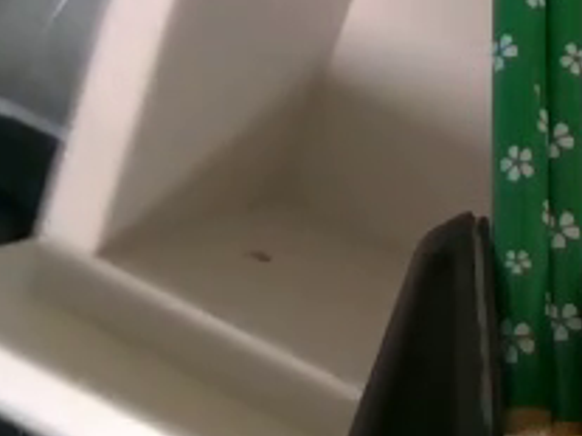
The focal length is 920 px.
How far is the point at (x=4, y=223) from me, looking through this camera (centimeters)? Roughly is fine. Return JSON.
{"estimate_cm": 63}

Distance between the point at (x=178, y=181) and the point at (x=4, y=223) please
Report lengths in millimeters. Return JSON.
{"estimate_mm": 366}

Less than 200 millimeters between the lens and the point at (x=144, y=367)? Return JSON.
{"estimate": false}

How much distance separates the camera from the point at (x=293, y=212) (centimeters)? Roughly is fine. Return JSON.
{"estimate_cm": 38}

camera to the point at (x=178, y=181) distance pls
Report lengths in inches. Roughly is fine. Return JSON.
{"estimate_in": 12}

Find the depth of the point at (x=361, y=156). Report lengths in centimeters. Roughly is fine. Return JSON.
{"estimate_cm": 38}

